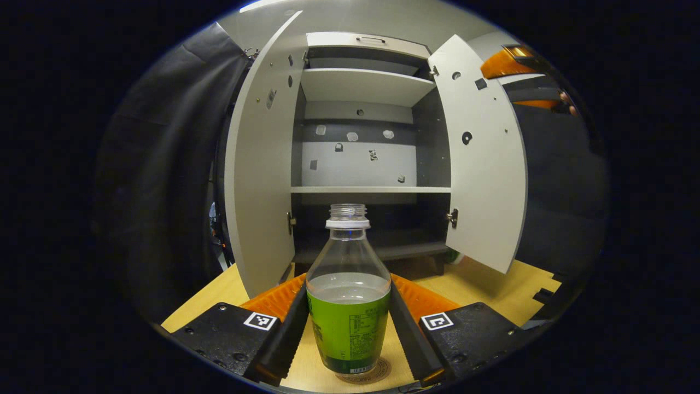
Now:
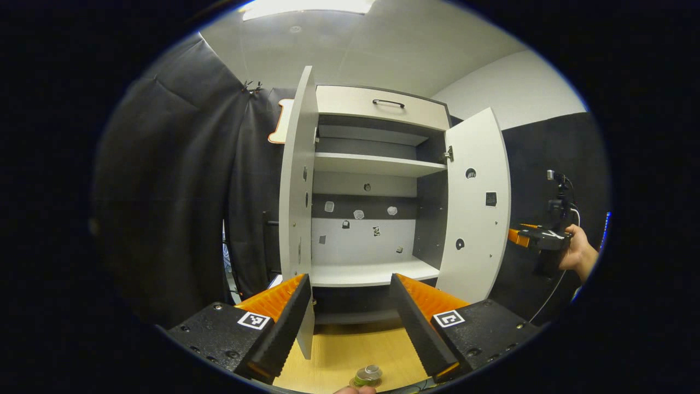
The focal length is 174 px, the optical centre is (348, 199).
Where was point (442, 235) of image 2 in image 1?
[445, 143]
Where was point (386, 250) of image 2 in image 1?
[387, 178]
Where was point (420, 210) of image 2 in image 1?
[419, 134]
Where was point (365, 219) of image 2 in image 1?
[359, 141]
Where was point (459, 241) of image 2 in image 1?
[465, 134]
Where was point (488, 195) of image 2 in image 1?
[476, 82]
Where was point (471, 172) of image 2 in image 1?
[456, 74]
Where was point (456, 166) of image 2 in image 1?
[442, 77]
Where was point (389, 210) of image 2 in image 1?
[385, 133]
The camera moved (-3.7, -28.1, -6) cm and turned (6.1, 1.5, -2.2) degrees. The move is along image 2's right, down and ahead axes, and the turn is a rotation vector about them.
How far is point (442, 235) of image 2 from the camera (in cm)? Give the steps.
Match in image 1: (445, 143)
Lens distortion: too large to triangulate
Depth ≈ 54.9 cm
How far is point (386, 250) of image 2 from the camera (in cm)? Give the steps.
Match in image 1: (387, 178)
Lens distortion: too large to triangulate
Depth ≈ 75.6 cm
